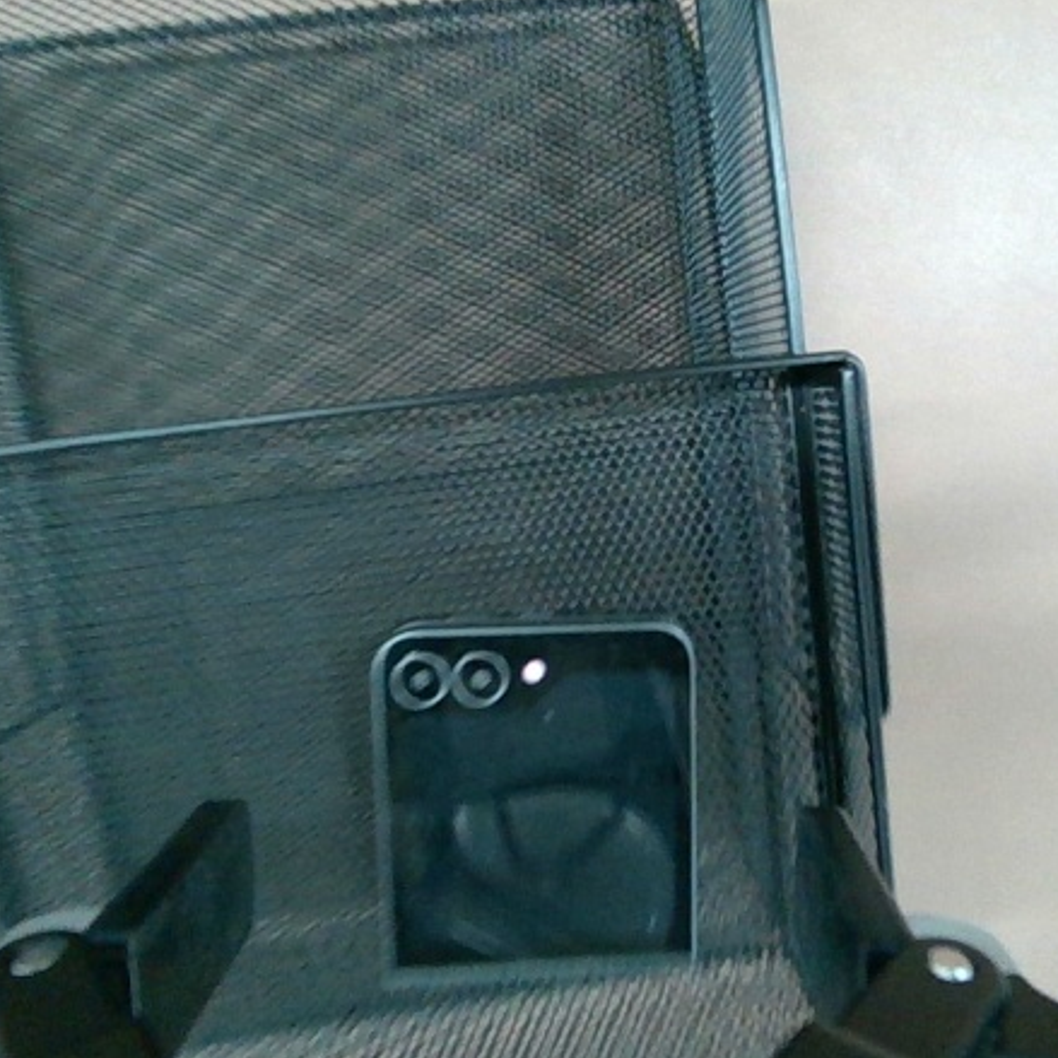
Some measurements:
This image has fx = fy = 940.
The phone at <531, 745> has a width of 7.2 cm.
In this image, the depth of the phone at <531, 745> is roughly 21.1 cm.
